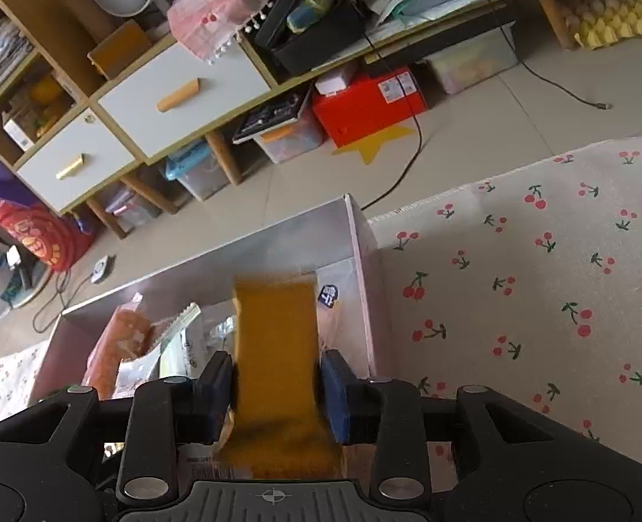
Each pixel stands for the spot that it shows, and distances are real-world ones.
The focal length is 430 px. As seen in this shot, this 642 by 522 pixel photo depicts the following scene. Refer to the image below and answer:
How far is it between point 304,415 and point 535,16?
42.86 inches

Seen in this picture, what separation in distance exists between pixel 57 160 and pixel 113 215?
27.0 centimetres

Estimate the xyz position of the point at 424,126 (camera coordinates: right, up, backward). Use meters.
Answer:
(0.220, 0.278, -0.864)

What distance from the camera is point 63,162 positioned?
0.991 meters

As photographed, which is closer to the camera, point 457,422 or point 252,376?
point 457,422

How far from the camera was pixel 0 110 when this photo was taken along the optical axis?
0.936 meters

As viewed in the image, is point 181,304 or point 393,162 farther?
point 393,162

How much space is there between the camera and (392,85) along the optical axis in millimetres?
852

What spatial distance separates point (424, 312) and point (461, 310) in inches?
0.79

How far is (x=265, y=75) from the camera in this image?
0.843 meters

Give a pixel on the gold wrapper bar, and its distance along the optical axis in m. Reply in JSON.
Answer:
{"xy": [277, 356], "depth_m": 0.135}

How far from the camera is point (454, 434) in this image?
8.5 centimetres

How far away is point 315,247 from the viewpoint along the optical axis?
0.842ft

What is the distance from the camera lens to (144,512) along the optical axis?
49mm

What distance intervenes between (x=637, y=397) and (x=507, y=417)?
0.371 ft

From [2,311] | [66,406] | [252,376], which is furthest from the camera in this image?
[2,311]

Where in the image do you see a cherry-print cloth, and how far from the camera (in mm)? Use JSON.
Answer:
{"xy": [595, 261], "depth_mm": 185}

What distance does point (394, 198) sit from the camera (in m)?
0.788

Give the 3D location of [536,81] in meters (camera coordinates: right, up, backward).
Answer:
(0.461, 0.370, -0.780)
